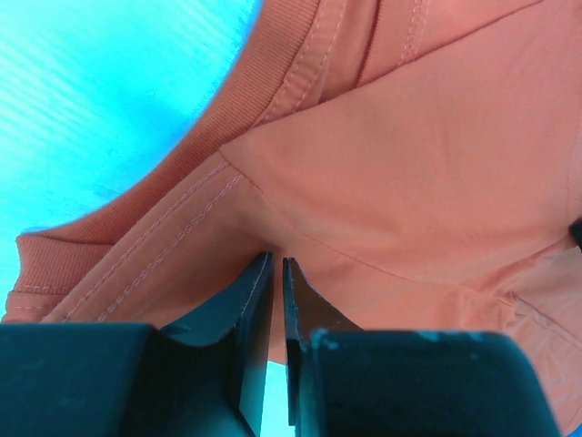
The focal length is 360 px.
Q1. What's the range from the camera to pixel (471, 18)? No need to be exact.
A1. The z-distance from the camera to pixel (471, 18) is 150 mm.

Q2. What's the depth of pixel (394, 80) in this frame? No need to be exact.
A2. From where the picture was taken, pixel (394, 80) is about 145 mm away.

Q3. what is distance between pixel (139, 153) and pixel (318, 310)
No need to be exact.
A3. Pixel (139, 153) and pixel (318, 310) sit about 85 mm from each other.

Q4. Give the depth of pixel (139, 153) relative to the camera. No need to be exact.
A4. Along the camera's viewing axis, pixel (139, 153) is 126 mm out.

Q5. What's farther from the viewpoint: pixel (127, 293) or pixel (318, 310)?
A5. Comparing pixel (127, 293) with pixel (318, 310), the object at greater depth is pixel (127, 293).

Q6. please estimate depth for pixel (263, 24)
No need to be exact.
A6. The distance between the lens and pixel (263, 24) is 120 mm.

